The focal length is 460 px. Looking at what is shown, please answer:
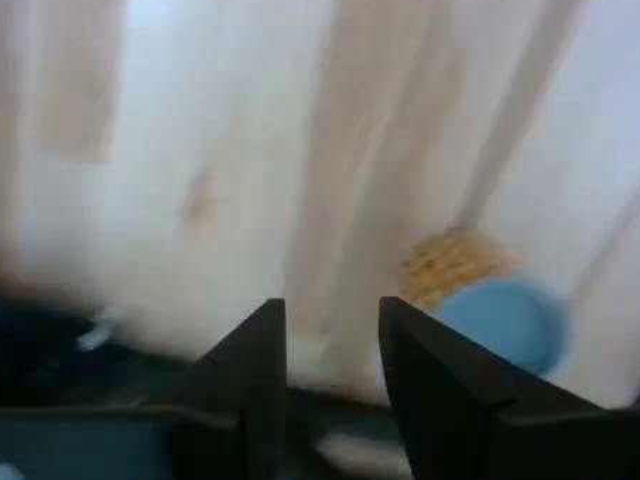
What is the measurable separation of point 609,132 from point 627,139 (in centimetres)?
1.0

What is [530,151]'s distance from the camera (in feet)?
0.756

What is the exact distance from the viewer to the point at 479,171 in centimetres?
23.3

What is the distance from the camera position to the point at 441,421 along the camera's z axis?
0.241 ft

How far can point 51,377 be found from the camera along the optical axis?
9.22 inches

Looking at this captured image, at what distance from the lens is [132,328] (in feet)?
0.846

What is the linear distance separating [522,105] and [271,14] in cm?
12.4

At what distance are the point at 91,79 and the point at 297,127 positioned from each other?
0.327ft

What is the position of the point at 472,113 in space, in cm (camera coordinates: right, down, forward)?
(7.2, -6.0, 22.2)

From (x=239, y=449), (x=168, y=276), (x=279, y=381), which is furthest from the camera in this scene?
(x=168, y=276)

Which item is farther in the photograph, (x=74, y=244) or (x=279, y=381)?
(x=74, y=244)

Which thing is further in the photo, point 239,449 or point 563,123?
point 563,123

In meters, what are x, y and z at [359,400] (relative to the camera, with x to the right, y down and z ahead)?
(0.024, 0.099, 0.283)

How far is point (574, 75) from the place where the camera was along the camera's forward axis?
0.716 ft

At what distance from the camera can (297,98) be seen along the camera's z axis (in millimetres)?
216

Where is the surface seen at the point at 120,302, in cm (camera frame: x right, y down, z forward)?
(-11.3, 3.6, 25.2)

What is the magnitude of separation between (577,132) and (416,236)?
0.091m

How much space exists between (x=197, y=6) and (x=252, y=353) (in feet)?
0.591

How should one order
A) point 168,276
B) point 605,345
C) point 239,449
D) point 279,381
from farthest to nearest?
point 605,345 > point 168,276 > point 279,381 > point 239,449

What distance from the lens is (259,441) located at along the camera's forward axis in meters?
0.067

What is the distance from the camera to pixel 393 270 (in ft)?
0.826

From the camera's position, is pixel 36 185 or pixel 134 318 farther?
pixel 134 318

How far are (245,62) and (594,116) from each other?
6.60 inches
